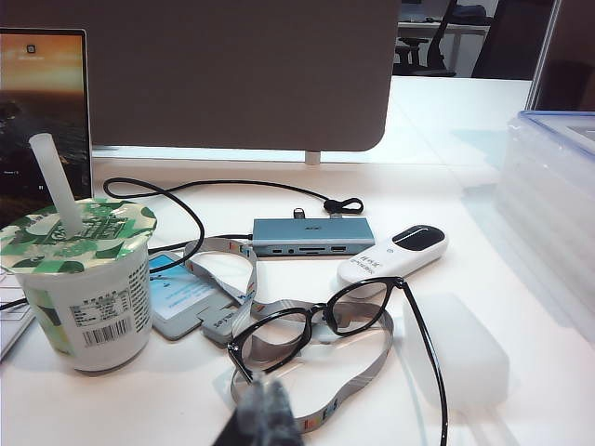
Does the spot at pixel <136, 426> sit beyond the 13 cm mark from the camera?
Yes
Which sits closer to the camera, the spot at pixel <290, 117> or the spot at pixel <126, 255>, in this frame?
The spot at pixel <126, 255>
Is it the case that the spot at pixel <535, 42> is closer to the camera than the spot at pixel <495, 380>?
No
Depth estimate for the spot at pixel <274, 306>, please. In centimetres, please.
About 32.5 cm
Please report the distance between the lens and the spot at pixel <495, 190>. In centimetres, please.
About 56.3 cm
